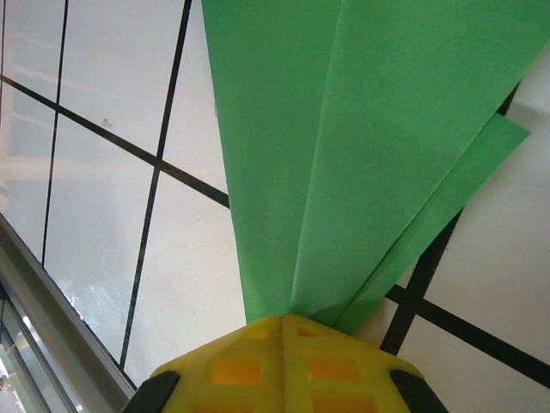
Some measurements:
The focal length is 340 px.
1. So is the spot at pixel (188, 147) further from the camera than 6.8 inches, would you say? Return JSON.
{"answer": false}
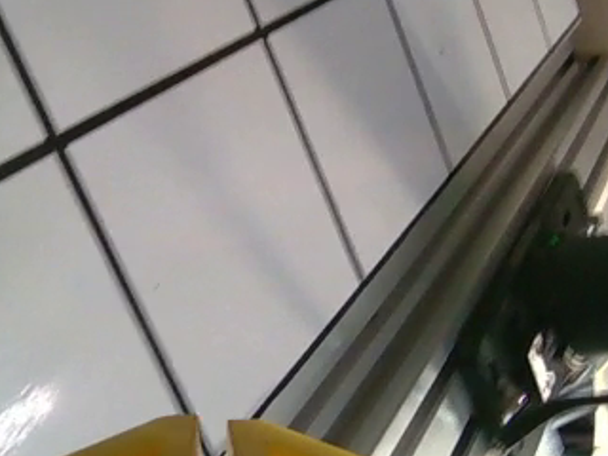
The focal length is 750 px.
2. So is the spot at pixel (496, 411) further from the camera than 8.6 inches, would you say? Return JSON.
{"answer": true}
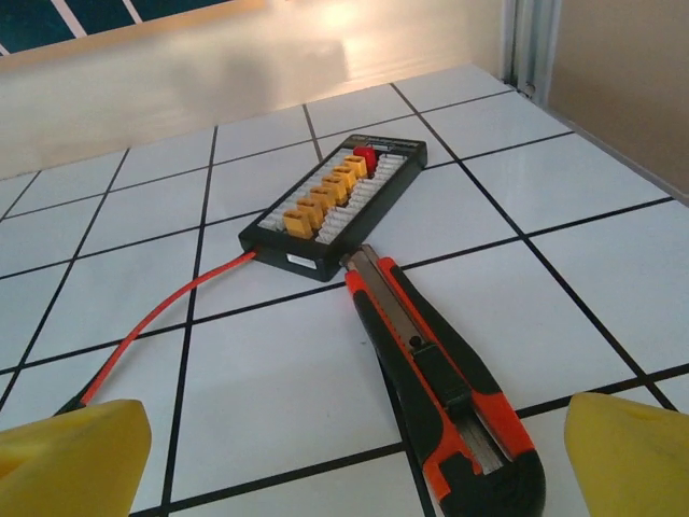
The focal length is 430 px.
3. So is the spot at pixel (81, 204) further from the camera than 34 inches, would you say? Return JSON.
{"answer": false}
